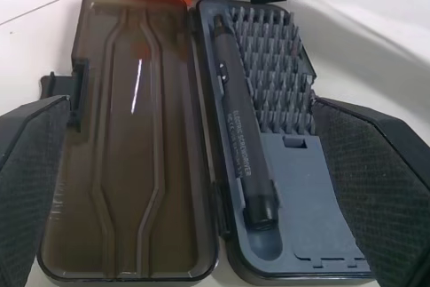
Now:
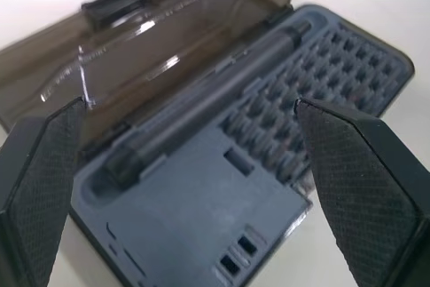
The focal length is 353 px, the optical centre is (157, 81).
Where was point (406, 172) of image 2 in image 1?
on the gripper
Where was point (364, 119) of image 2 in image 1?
on the gripper
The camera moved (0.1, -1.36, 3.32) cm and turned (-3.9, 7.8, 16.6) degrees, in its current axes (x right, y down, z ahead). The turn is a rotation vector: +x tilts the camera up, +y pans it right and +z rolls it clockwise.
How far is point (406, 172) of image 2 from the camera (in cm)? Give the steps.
In image 1: it moves with the camera, so can't triangulate
Estimated depth ≈ 6.4 cm
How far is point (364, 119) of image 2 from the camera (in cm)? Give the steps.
In image 1: it moves with the camera, so can't triangulate
Estimated depth ≈ 7.8 cm
